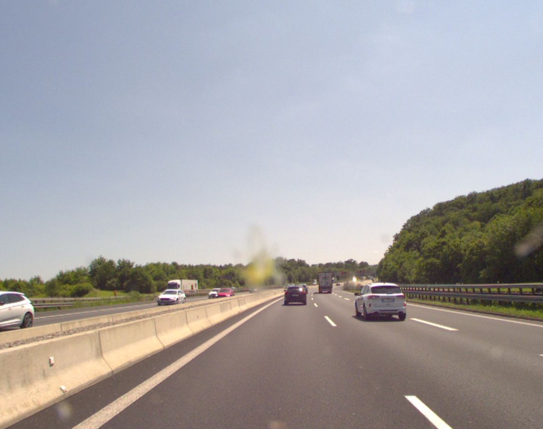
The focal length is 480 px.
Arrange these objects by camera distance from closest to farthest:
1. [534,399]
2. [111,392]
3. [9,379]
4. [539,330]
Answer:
[9,379], [534,399], [111,392], [539,330]

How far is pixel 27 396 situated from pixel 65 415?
32.8 inches

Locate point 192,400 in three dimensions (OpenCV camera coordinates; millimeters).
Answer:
(-1055, 2457, 6214)

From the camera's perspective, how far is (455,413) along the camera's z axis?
533cm

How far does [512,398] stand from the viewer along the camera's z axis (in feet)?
19.9

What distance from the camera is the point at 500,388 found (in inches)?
264

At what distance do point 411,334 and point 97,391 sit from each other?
10129 mm

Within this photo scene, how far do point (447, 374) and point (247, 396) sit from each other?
142 inches

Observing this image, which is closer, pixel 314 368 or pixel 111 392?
pixel 111 392

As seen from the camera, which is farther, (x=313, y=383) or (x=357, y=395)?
(x=313, y=383)

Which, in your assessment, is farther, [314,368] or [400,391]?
[314,368]

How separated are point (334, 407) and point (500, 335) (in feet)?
33.6

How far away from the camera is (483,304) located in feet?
90.6

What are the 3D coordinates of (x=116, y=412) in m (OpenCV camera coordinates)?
(-1.92, 2.41, 5.74)

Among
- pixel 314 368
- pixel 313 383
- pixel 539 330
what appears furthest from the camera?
pixel 539 330

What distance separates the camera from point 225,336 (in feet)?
46.6

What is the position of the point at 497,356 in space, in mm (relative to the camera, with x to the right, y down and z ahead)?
(4740, 2922, 9678)

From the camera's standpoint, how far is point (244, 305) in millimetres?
31398

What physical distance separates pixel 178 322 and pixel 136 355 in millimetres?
4499

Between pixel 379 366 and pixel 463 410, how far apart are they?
10.5ft

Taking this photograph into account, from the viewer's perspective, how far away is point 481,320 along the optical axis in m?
19.5

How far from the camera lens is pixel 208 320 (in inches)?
735

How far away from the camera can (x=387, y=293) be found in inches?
761
